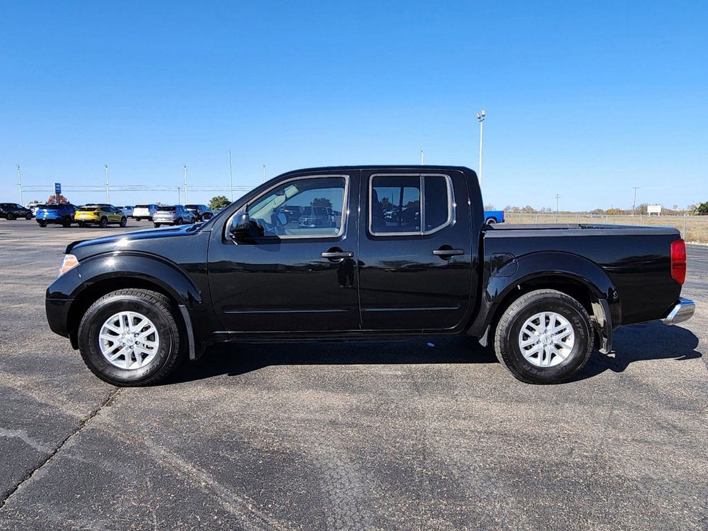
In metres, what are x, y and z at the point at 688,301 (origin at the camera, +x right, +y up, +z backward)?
(3.16, -0.34, -4.43)

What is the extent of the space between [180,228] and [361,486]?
3.06m

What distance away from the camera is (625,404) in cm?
374

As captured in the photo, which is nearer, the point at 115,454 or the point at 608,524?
the point at 608,524

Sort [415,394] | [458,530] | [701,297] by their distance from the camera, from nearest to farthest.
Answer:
[458,530], [415,394], [701,297]

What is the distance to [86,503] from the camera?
8.22 ft

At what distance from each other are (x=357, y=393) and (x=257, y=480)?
4.57 ft

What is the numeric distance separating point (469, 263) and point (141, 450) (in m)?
2.89

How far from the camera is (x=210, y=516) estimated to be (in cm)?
242

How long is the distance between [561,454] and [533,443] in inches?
7.2

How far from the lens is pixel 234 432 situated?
129 inches

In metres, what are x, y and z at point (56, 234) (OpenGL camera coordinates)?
(-15.64, 1.62, -24.69)

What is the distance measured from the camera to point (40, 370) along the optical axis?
14.6 ft

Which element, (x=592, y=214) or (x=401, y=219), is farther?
(x=592, y=214)

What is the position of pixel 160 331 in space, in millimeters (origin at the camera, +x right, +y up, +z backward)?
(-1677, -571, -4062)

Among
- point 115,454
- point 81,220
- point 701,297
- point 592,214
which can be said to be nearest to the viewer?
point 115,454

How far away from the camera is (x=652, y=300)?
4262 millimetres

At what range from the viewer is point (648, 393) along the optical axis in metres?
3.97

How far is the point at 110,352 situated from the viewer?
409 centimetres

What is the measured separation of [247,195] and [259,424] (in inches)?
77.0

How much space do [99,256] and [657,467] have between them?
14.6 ft

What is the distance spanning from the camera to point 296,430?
3.33m

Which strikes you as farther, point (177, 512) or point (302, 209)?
point (302, 209)
